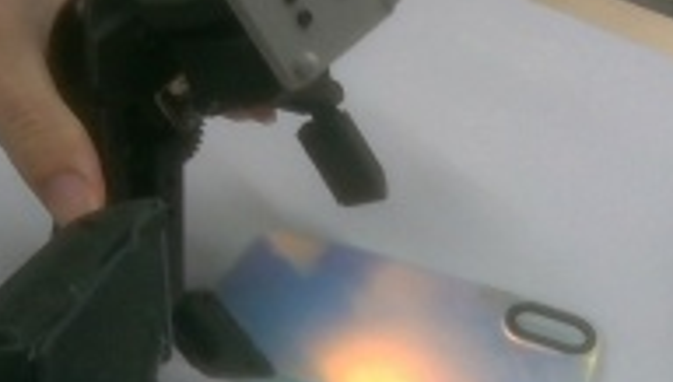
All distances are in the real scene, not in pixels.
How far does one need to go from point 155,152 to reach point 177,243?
0.096 ft

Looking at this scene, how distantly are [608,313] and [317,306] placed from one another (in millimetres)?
113

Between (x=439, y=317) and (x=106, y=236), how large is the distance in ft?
0.72

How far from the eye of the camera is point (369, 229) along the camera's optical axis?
13.27 inches

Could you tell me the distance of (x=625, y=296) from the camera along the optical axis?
0.977ft

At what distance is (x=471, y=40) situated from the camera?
494mm

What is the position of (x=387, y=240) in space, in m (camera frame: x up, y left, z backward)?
(-0.021, -0.022, -0.331)

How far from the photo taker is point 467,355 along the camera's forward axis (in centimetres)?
27.4

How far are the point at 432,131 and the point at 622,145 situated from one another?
98mm

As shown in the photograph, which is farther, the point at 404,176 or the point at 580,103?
the point at 580,103

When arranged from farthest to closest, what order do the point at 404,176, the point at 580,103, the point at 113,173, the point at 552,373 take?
the point at 580,103
the point at 404,176
the point at 552,373
the point at 113,173

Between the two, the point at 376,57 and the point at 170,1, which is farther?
the point at 376,57

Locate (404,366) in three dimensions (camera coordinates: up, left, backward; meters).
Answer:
(-0.063, -0.025, -0.271)

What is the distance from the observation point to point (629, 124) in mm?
404

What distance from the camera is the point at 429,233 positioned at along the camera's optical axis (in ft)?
1.10

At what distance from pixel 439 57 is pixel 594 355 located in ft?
0.81

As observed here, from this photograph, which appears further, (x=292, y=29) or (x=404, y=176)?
(x=404, y=176)

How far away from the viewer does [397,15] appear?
20.69 inches

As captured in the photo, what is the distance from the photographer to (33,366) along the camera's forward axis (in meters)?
0.06

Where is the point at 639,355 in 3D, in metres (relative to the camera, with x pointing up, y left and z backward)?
(-0.060, -0.111, -0.273)

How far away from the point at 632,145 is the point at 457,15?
0.592ft

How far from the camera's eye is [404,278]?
30.9 centimetres

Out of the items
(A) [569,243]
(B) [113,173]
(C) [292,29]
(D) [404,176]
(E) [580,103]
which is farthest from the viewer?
(E) [580,103]
